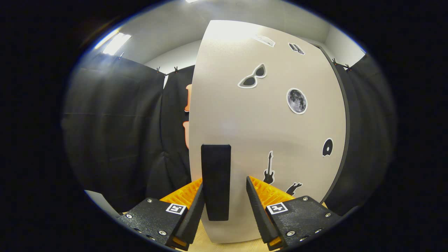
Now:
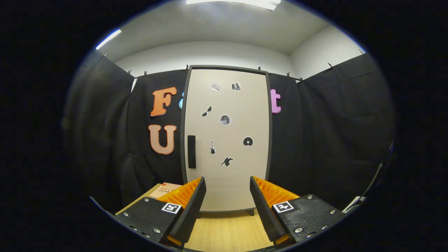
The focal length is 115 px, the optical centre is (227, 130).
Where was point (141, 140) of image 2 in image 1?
[176, 138]
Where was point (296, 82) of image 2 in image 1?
[345, 70]
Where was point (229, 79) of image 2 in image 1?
[282, 40]
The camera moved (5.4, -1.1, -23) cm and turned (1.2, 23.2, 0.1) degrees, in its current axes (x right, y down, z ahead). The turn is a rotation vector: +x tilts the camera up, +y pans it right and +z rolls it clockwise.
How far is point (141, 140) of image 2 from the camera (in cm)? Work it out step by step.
In image 1: (176, 138)
Lens distortion: too large to triangulate
Depth by eye: about 100.5 cm
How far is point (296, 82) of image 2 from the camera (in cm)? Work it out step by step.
In image 1: (345, 70)
Lens distortion: too large to triangulate
Depth by eye: about 114.3 cm
